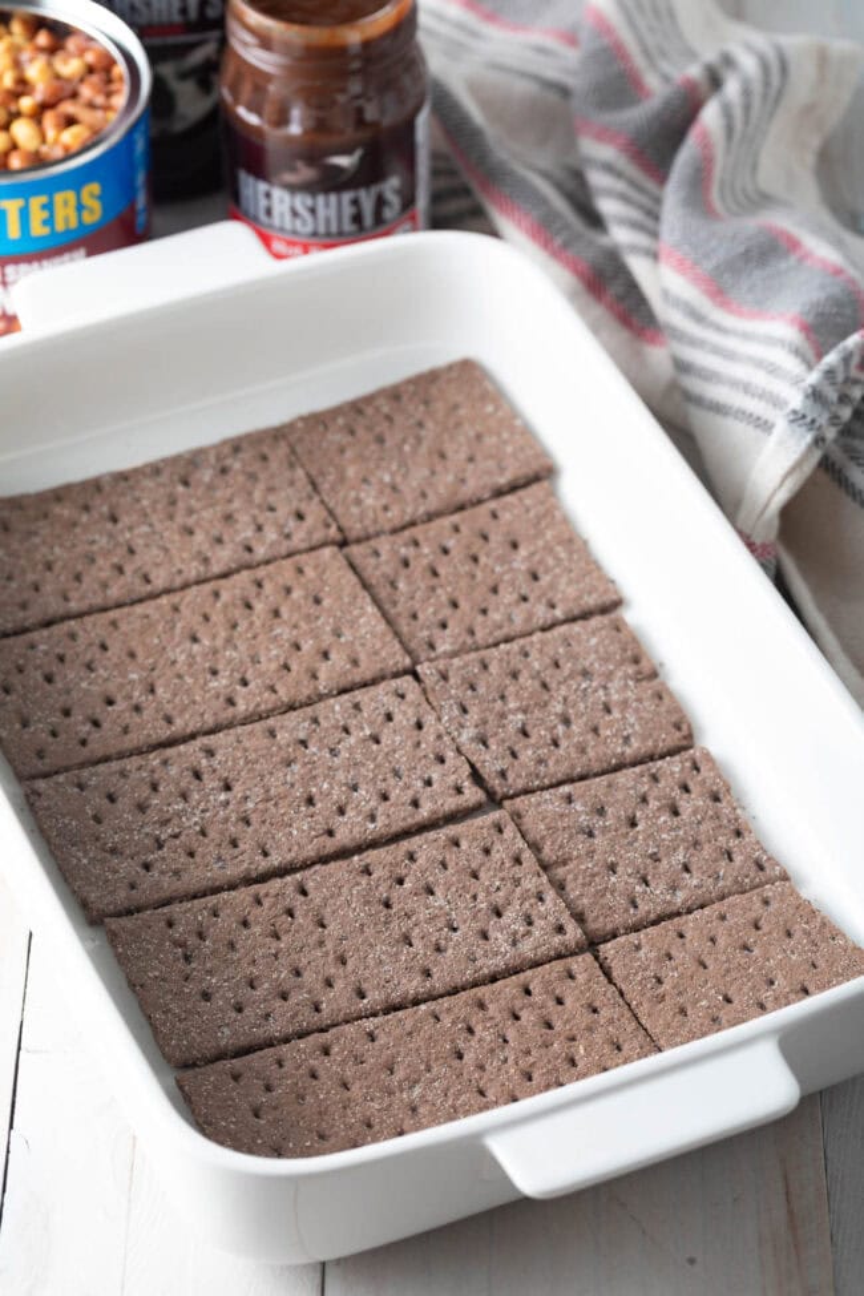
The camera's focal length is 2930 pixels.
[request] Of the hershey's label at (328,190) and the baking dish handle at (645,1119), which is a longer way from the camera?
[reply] The hershey's label is farther.
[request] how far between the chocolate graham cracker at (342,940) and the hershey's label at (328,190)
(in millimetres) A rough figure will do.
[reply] roughly 306 millimeters
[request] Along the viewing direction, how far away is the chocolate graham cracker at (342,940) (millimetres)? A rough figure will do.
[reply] 863 millimeters, roughly.
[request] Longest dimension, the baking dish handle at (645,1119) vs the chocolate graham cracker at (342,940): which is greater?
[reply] The chocolate graham cracker.
